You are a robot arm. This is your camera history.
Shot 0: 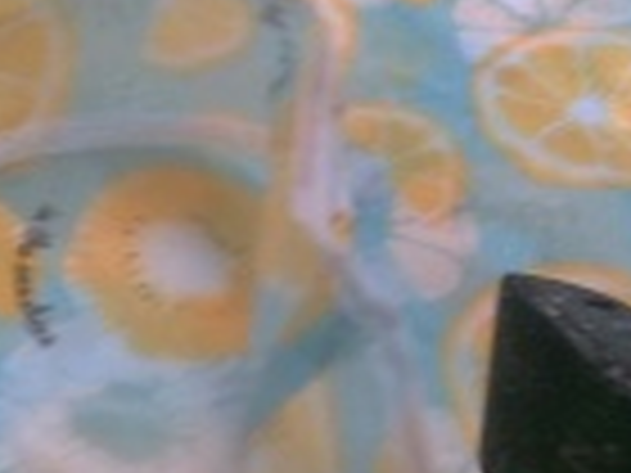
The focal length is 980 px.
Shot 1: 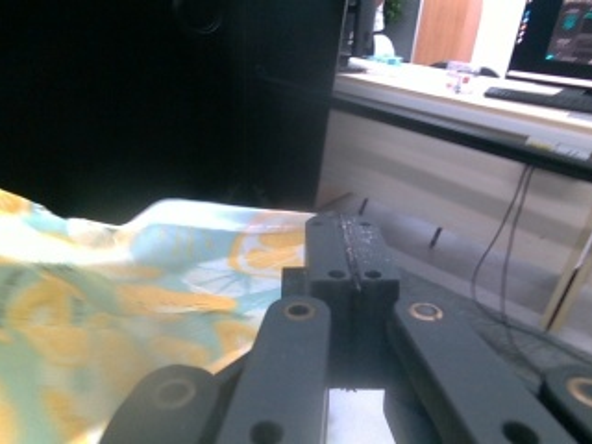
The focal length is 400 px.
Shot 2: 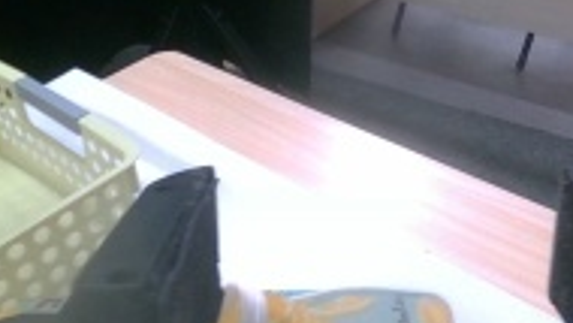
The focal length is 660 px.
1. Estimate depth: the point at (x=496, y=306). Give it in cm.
About 33.5 cm
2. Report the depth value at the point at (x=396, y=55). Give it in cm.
About 195.0 cm
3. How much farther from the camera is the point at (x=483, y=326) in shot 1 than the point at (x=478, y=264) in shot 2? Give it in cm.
105.0 cm
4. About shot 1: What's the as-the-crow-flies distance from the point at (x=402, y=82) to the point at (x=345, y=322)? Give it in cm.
About 161.4 cm
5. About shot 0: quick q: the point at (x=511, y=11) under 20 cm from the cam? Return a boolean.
False
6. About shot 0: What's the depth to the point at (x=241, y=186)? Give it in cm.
About 20.6 cm
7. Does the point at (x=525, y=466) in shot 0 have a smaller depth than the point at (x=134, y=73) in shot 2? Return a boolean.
True
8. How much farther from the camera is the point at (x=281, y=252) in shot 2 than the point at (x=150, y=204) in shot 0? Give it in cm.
20.4 cm
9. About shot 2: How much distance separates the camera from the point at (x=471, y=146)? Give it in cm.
About 158.2 cm
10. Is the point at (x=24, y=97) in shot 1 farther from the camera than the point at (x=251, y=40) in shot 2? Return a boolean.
False
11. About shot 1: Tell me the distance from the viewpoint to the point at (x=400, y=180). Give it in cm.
About 161.6 cm
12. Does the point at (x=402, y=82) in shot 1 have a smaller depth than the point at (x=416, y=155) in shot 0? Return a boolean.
False
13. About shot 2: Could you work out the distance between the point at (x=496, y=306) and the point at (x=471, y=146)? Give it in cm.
About 129.9 cm
